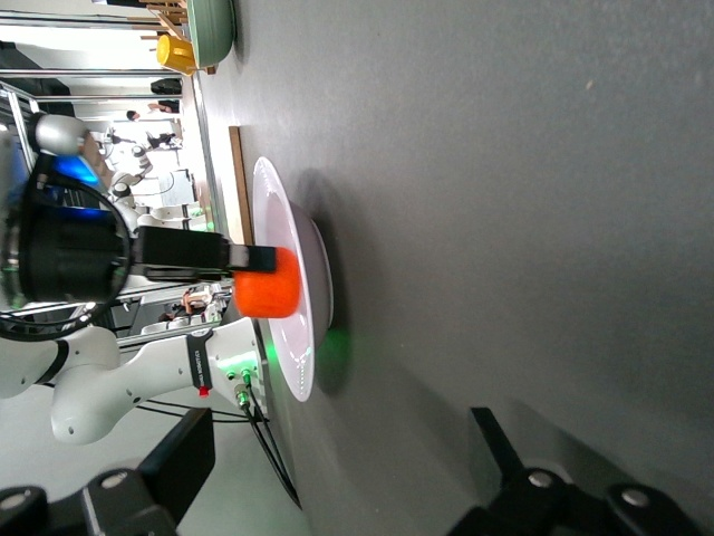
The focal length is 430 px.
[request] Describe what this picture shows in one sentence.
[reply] A sideways view shows a robot arm's black gripper holding a rounded orange-red object by a pale dish, with a green bowl, a yellow cup and more robot arms further back.
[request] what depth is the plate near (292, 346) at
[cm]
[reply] 42.5 centimetres
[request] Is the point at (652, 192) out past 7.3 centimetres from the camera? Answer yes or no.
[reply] yes
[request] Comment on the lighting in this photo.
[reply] The background is brightly lit, while the table in the foreground is dimmer with soft shadows.
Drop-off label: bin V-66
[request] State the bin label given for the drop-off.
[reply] V-66
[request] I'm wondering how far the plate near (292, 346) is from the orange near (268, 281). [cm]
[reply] 8.2 centimetres
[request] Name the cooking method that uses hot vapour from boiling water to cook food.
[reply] Steaming
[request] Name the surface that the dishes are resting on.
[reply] A plain grey tabletop
